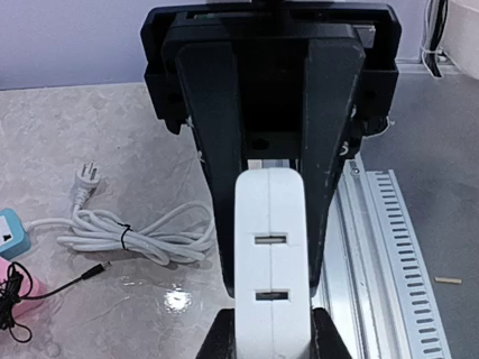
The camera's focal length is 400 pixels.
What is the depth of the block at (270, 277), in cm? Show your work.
Real span ≈ 1.6 cm
Opposite edges: (235, 278), (309, 276)
Apparent span = √((309 - 235)² + (278 - 276)²) = 74 px
Depth = focal length × real span / apparent span = 400 × 1.6 / 74 = 8.6 cm
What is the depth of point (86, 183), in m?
0.467
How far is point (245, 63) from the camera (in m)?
0.137
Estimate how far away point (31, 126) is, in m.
0.610
